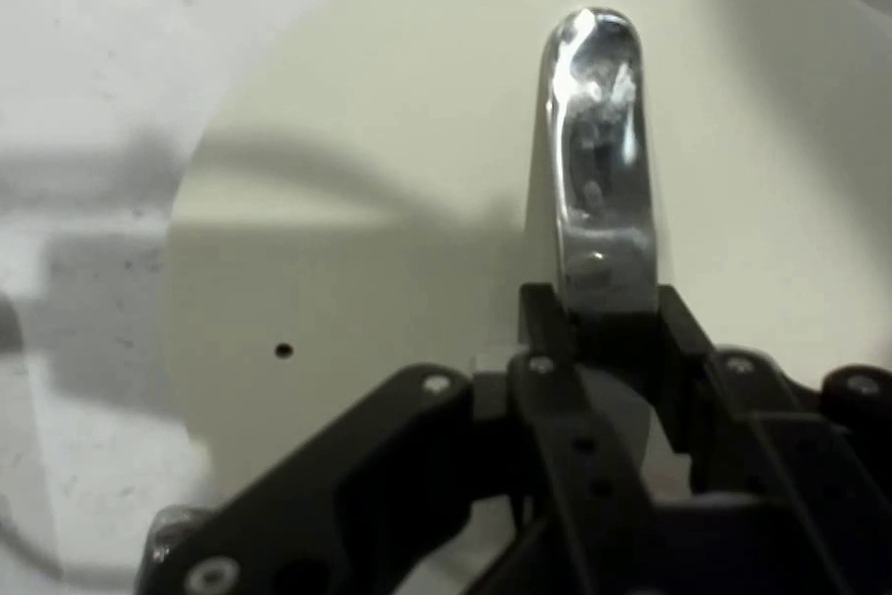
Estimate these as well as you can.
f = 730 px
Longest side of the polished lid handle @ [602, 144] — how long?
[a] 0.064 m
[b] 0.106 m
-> [a] 0.064 m
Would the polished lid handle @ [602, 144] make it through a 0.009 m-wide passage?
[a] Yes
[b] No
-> [b] No
